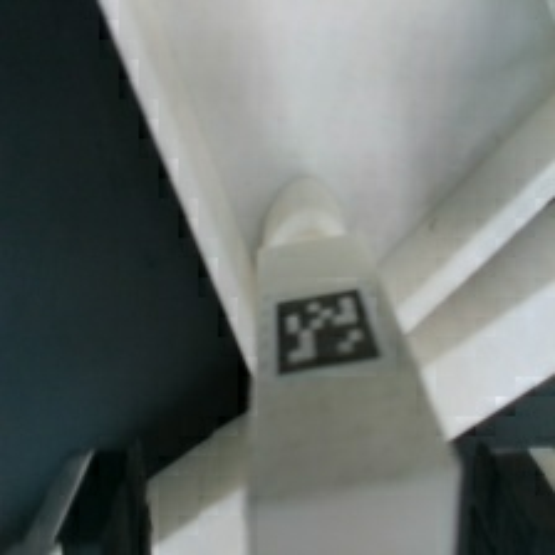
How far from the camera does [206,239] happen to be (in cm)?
12.9

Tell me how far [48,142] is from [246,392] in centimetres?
9.7

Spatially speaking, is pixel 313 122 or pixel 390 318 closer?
pixel 390 318

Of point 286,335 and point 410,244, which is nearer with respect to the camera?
point 286,335

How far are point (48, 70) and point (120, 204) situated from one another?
0.036 metres

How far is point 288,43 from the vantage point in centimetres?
14.3

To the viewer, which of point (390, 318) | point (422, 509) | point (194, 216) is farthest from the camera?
point (194, 216)

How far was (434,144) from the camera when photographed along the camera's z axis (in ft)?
0.496

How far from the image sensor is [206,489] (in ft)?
0.523

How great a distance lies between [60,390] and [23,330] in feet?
0.067

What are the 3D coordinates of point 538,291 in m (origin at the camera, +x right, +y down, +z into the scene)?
(0.090, 0.004, 0.137)

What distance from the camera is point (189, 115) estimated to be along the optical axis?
0.142 metres

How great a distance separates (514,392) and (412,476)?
105 millimetres

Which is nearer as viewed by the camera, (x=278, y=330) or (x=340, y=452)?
(x=340, y=452)

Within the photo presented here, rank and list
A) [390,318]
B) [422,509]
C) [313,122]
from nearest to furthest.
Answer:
1. [422,509]
2. [390,318]
3. [313,122]

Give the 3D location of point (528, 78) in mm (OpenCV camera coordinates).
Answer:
(92, -41, 146)

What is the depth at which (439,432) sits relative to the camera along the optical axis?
0.212ft

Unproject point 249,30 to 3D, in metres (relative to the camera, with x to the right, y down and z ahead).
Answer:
(-0.012, -0.049, 0.142)

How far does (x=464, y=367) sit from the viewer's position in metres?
0.141

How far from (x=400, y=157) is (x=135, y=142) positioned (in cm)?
10.2

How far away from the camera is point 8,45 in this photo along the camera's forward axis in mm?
144

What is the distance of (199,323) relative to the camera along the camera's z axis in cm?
16.7
